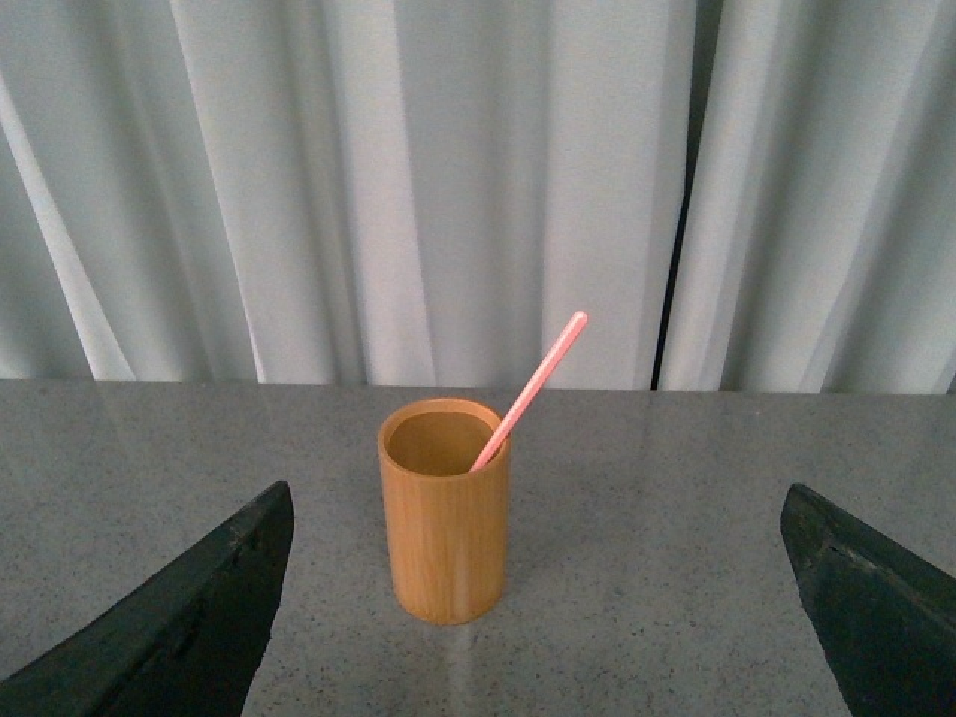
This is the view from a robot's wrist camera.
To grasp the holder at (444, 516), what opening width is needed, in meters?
Something like 0.07 meters.
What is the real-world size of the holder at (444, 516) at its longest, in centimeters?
I'd guess 15 centimeters.
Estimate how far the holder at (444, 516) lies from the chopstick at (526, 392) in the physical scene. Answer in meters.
About 0.08 meters apart.
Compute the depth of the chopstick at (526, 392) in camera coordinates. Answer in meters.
Its depth is about 0.34 meters.
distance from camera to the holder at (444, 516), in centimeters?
Approximately 34 centimeters.
